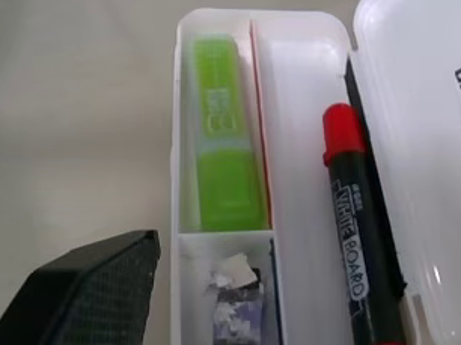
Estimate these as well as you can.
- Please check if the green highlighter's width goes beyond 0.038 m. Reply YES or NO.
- NO
